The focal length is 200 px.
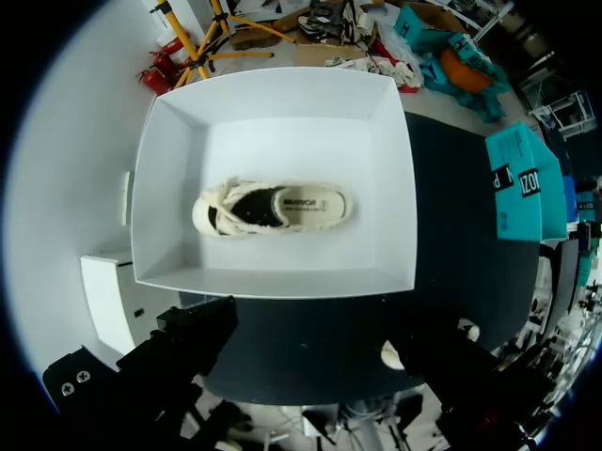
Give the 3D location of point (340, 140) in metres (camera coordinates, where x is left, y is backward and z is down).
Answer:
(-0.058, -0.344, -0.174)

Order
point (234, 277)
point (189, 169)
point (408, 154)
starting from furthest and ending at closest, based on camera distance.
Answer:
point (189, 169) > point (234, 277) > point (408, 154)

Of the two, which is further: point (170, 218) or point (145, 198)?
point (170, 218)

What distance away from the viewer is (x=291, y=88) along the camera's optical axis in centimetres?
25.0

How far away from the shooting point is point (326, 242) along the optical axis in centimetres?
34.5

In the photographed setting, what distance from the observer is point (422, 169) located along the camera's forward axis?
350 millimetres

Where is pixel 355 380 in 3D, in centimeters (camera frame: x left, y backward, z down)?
(-10.2, -35.1, 33.4)

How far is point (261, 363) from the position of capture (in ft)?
1.129

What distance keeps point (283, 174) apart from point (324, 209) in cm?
10.0

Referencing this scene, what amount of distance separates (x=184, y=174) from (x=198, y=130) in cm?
10.3

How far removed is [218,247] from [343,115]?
347 mm

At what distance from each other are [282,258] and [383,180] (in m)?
0.216

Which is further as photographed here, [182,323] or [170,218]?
[170,218]

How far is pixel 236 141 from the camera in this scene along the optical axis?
1.108ft

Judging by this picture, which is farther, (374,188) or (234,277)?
(374,188)

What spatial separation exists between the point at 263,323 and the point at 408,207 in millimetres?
316

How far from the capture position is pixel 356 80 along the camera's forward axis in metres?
0.222

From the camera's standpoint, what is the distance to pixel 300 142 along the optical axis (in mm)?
342

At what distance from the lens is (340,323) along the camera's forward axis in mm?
347

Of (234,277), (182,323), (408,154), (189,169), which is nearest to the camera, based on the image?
(182,323)

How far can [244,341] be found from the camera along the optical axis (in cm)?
34.2

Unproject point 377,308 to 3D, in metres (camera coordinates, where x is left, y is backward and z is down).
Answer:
(-0.130, -0.347, 0.146)

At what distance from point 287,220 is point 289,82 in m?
0.211
